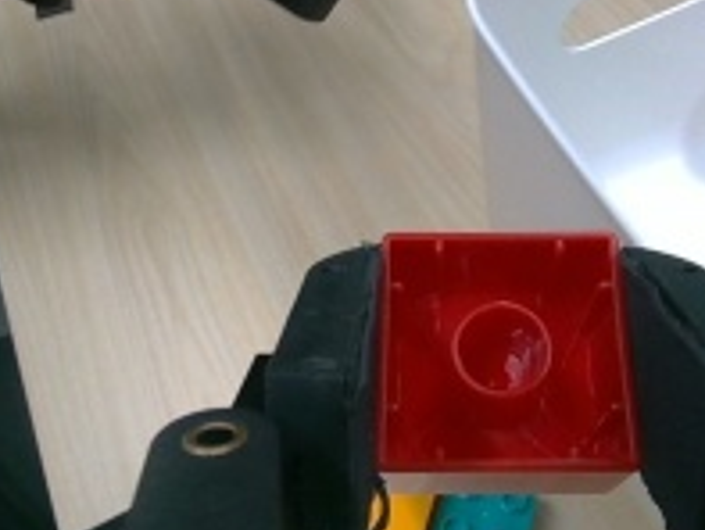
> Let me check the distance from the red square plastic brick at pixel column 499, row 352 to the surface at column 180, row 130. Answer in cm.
32.8 cm
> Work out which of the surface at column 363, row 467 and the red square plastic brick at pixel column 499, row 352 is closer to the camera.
the surface at column 363, row 467
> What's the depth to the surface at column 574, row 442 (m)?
0.096 m
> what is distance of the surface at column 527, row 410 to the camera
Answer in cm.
9.6 cm
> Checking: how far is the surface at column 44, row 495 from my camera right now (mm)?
394 mm
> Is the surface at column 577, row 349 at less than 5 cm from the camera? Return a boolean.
false
